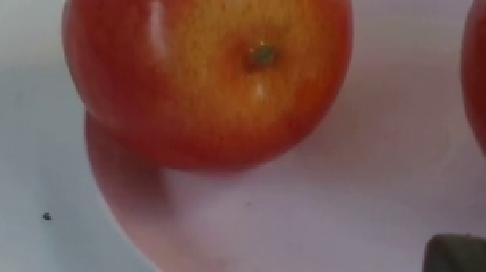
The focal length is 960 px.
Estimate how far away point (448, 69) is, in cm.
31.1
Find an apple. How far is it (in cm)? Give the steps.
Position in the image: (207, 27)
Edge pixels: (62, 27), (349, 27)
Size in the image = 349 - 62 = 287 px
Actual size ≈ 7.2 cm
Depth = focal length * actual size / size in the image = 960 * 7.2 / 287 = 24.1 cm
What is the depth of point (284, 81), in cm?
23.3
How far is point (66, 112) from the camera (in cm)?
32.5
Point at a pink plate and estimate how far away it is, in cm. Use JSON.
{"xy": [324, 252], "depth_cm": 26.7}
